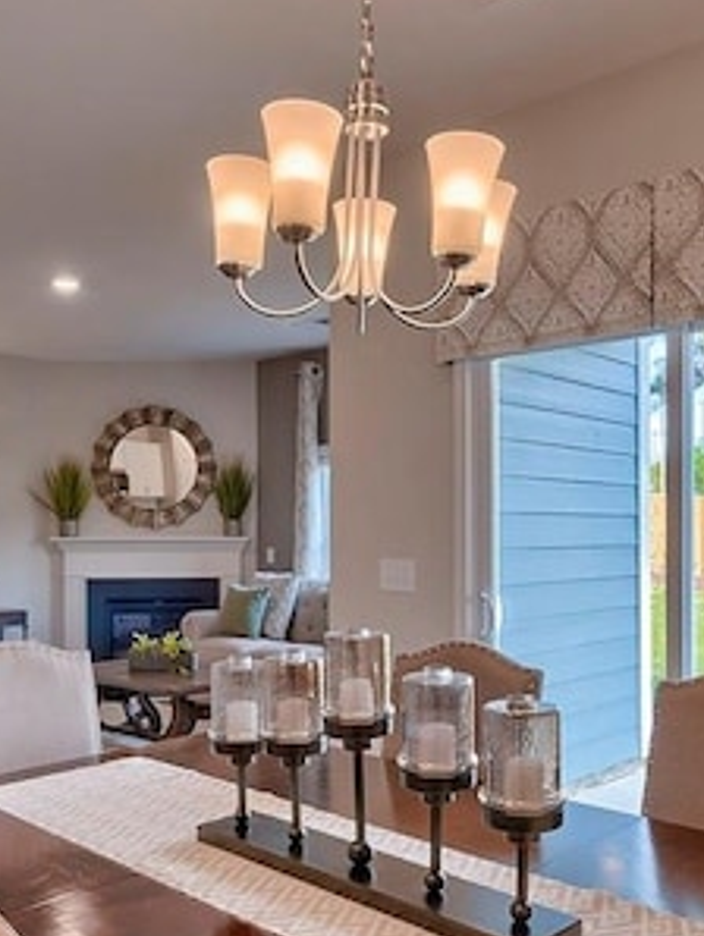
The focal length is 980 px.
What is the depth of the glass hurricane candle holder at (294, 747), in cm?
155.4
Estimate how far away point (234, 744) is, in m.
1.600
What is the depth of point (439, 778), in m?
1.336
